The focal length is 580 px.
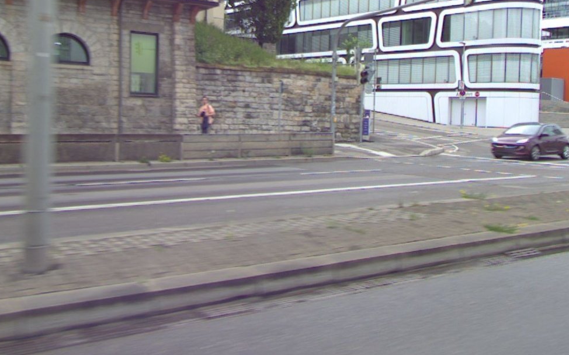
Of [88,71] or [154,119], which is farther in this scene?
[154,119]

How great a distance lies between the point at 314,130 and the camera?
21.2 meters

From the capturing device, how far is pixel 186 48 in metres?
21.6

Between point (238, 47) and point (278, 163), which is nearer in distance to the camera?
point (278, 163)

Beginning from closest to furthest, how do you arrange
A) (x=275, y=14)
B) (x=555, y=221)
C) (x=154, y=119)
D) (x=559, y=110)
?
(x=555, y=221) < (x=154, y=119) < (x=275, y=14) < (x=559, y=110)

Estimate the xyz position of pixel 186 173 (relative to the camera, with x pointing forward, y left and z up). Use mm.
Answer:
(14569, 2526, 92)

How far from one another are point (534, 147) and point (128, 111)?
53.0 feet

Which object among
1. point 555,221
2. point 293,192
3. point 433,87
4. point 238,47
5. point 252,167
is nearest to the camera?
point 555,221

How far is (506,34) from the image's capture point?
4824 centimetres

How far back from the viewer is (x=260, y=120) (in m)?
24.5

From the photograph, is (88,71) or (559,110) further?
(559,110)

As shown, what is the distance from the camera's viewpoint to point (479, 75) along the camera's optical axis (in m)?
50.0

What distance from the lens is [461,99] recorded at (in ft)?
170

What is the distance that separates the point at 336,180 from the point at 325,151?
7.61 meters

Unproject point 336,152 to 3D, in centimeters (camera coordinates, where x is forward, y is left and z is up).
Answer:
(2136, -185, 91)

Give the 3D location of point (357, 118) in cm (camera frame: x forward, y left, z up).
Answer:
(2747, -338, 270)

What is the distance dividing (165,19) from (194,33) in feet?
14.3

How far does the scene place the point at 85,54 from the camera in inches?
777

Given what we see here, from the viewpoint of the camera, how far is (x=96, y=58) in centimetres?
1968

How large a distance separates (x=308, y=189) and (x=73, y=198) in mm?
4550

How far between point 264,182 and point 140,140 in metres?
5.71

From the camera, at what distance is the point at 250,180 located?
1314cm

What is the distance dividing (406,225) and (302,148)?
44.8 ft
